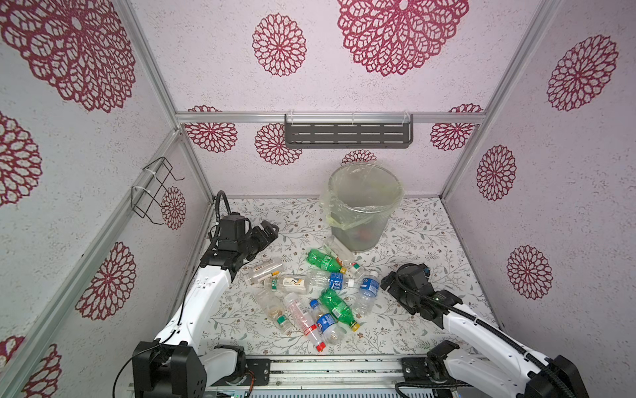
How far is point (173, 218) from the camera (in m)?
0.971
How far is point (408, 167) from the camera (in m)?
1.163
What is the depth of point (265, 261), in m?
1.007
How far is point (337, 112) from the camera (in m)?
0.945
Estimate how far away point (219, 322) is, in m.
0.849
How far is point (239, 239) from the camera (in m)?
0.637
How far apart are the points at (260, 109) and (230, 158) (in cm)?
27.8
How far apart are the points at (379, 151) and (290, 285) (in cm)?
69.0
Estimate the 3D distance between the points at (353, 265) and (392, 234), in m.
0.268
